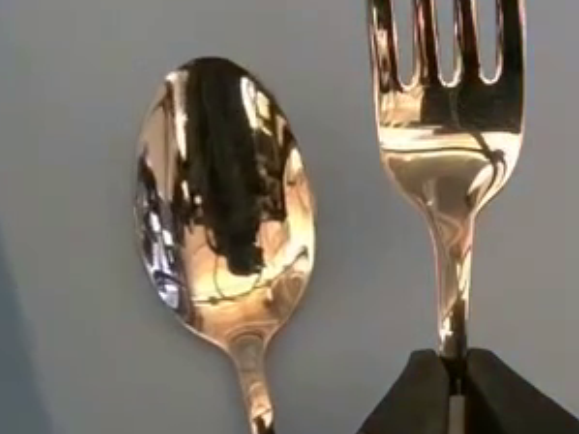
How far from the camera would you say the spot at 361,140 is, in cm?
About 14.6 centimetres
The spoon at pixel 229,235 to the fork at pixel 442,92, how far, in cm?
About 4.8 centimetres
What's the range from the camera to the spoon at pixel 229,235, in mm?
About 123 millimetres
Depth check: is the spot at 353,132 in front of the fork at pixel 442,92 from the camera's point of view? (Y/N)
N
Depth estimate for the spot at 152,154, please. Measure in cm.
About 12.7 centimetres
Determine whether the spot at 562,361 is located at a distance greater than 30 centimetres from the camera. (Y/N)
N
